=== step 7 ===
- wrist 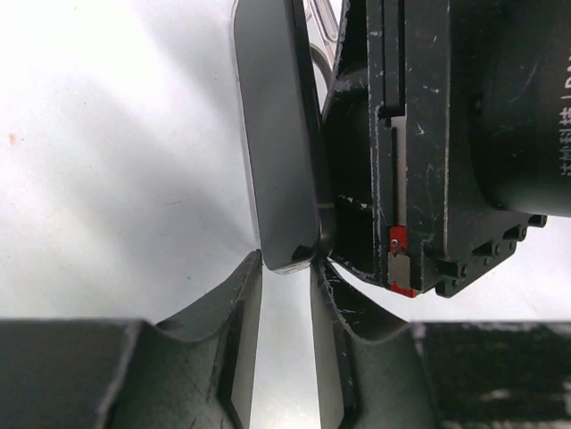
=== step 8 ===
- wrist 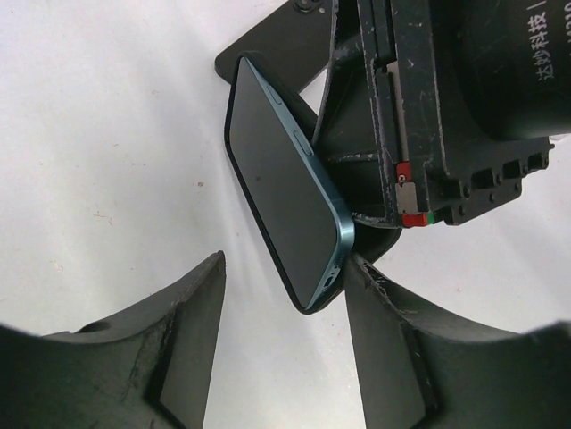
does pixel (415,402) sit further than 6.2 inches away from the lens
no
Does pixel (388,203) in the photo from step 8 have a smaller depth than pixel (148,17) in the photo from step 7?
yes
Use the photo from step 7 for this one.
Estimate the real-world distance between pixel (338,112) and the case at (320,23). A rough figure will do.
5 inches
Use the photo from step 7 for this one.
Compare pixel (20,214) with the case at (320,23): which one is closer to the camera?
pixel (20,214)
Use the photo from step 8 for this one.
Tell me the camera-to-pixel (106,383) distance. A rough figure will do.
2 inches
